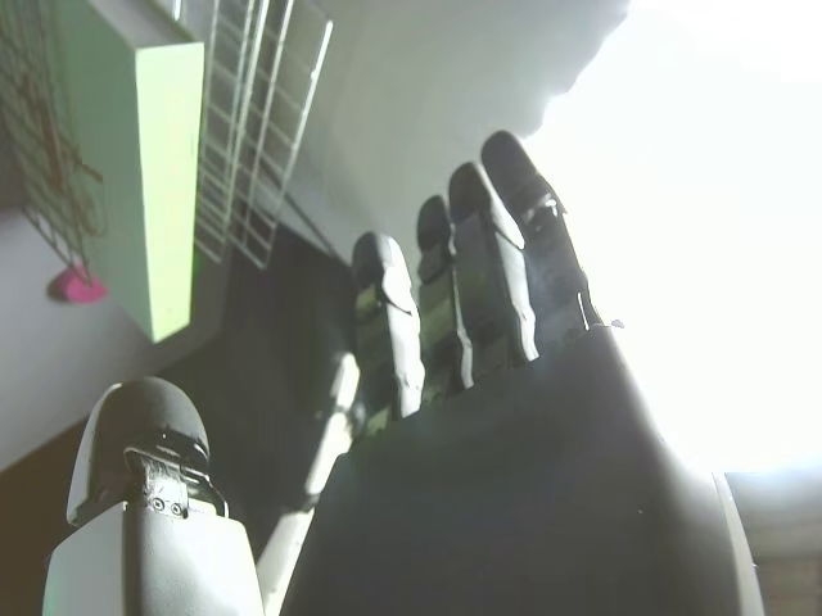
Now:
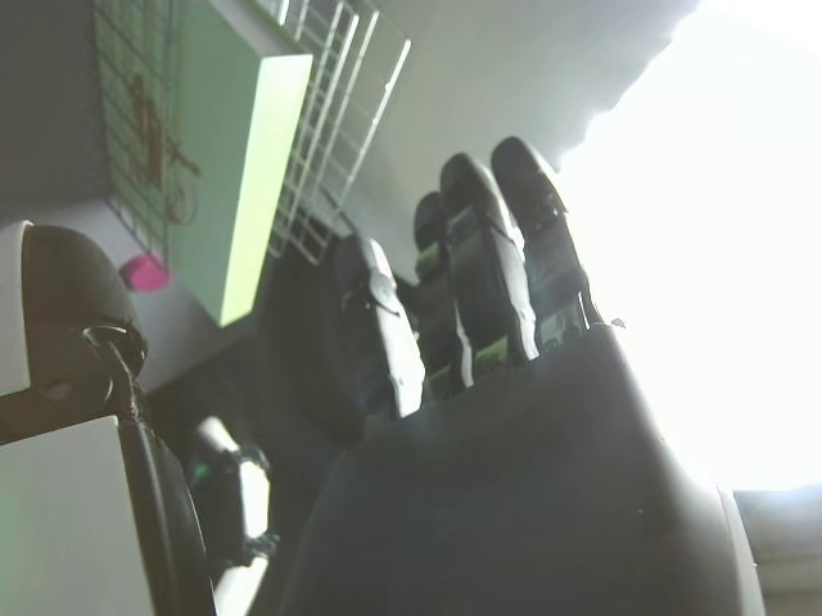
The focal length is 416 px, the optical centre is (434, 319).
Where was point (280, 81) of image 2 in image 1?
[168, 75]
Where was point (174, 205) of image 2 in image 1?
[86, 215]
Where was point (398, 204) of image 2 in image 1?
[354, 199]
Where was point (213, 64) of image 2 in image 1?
[90, 58]
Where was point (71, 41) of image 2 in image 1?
out of view
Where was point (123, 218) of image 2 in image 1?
[43, 230]
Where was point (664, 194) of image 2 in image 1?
[626, 180]
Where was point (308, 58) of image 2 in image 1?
[199, 46]
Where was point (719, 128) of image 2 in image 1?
[680, 109]
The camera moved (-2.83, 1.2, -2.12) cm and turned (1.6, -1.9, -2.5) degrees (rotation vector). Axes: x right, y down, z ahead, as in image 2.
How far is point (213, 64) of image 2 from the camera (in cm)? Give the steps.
In image 1: (90, 58)
Lens distortion: too large to triangulate
Depth by eye: about 20.2 cm
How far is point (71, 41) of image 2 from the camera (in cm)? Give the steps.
In image 1: out of view, so can't triangulate
Depth by eye: about 25.0 cm
